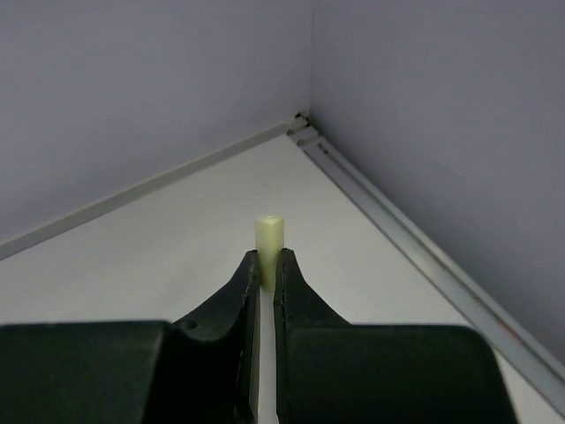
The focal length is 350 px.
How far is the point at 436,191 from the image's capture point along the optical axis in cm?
41.2

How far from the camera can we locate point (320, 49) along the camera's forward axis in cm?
48.6

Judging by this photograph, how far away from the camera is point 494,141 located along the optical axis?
318mm

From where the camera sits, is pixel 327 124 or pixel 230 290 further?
pixel 327 124

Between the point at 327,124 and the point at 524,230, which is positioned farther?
the point at 327,124

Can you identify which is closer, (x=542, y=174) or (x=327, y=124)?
(x=542, y=174)

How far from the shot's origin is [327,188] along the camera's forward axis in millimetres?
473

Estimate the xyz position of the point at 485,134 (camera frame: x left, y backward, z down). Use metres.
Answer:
(-0.188, -0.324, -0.075)

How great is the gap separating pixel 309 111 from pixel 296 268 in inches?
19.99

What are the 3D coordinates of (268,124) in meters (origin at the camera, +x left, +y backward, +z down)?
(0.025, -0.565, -0.145)

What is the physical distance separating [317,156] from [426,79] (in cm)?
20.6

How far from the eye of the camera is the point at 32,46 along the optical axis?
0.332 meters

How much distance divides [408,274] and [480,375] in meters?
0.382

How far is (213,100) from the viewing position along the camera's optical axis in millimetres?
479

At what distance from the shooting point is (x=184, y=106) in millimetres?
462

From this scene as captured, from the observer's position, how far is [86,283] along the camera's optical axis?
395 mm

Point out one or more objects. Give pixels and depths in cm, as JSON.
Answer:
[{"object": "thin white pen", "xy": [268, 238], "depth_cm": 14.5}]

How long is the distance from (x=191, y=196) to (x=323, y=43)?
10.85 inches
